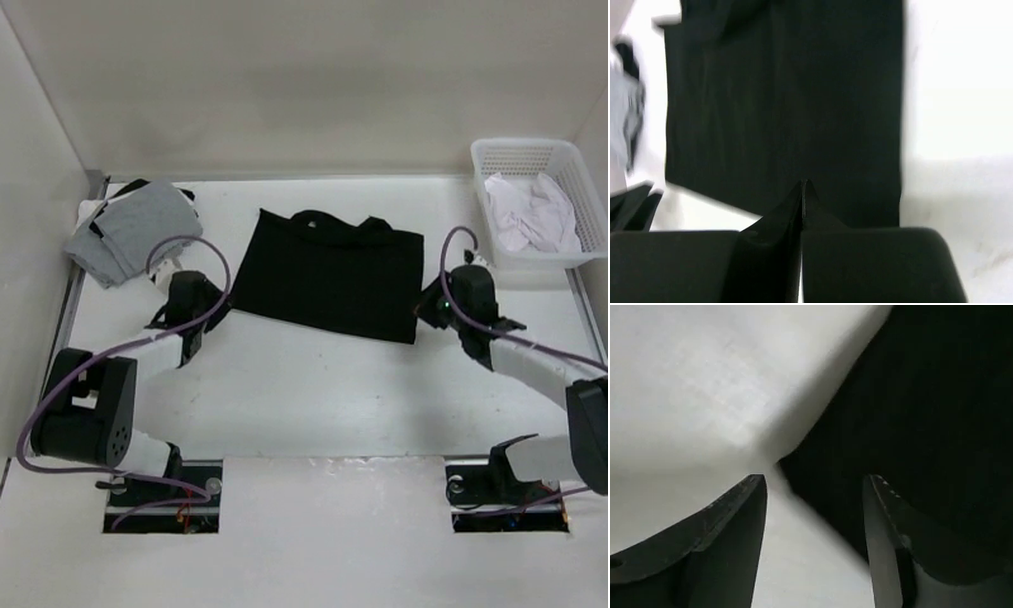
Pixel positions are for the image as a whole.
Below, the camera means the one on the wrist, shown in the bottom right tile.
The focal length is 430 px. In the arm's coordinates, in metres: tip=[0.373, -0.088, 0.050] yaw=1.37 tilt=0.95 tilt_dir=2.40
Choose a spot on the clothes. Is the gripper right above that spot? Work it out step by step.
Clothes: at (1010, 387)
Spot straight below the gripper: (759, 468)
Error right in the image: about 0.167 m
Error up in the image: about 0.035 m
Image right, in the arm's axes = (cos(yaw), sin(yaw)) = (cos(1.37), sin(1.37)) = (0.199, 0.980)
Image up, in the arm's axes = (-sin(yaw), cos(yaw)) = (-0.980, 0.199)
Move = error right * image right + error up * image up = 0.167 * (0.199, 0.980) + 0.035 * (-0.980, 0.199) = (-0.001, 0.171) m
New position = tip + move = (0.373, -0.088) + (-0.001, 0.171) = (0.372, 0.083) m
Distance to move = sqrt((-0.001)^2 + 0.171^2) = 0.171 m
Lined up (within 0.02 m)? 0.171 >= 0.02, so no
